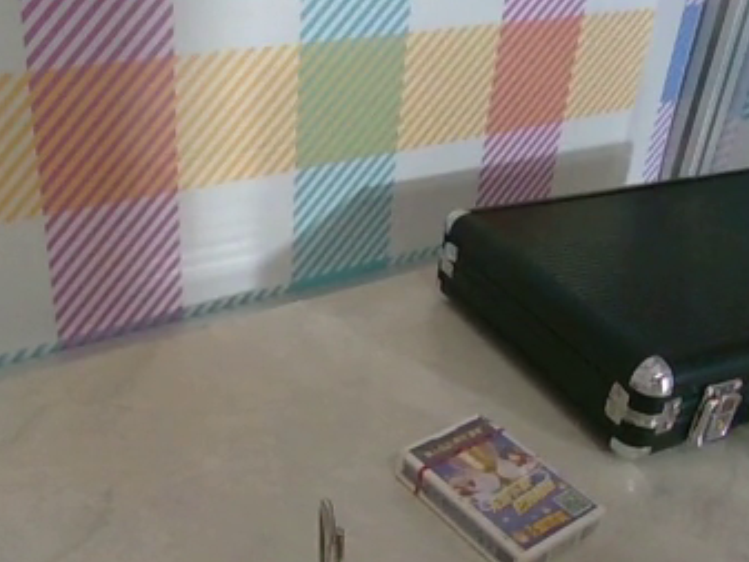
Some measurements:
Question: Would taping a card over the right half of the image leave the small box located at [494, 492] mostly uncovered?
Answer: no

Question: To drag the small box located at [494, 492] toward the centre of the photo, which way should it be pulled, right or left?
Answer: left

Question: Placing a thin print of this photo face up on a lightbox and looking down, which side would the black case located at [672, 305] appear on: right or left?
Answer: right

